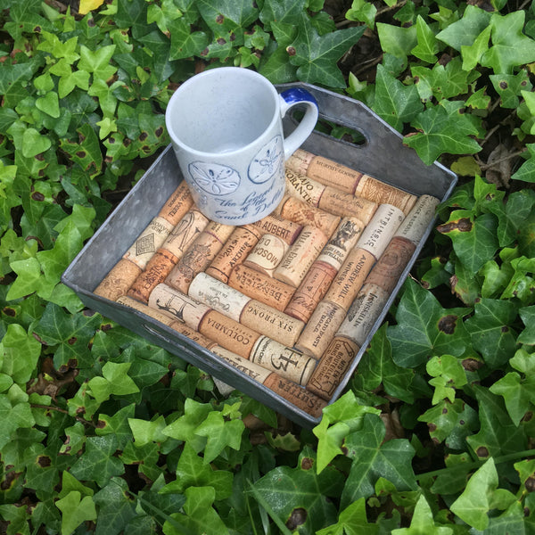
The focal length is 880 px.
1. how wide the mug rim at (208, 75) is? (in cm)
Around 8.4 centimeters
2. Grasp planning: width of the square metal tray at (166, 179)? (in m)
Around 0.265 meters
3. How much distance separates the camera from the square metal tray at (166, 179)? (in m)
Around 0.688 meters
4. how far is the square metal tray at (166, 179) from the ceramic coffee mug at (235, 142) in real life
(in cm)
Around 6.2 centimeters
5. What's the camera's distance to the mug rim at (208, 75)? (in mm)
Around 645 millimeters
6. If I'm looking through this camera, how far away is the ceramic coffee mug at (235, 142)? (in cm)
Around 69.3 centimeters
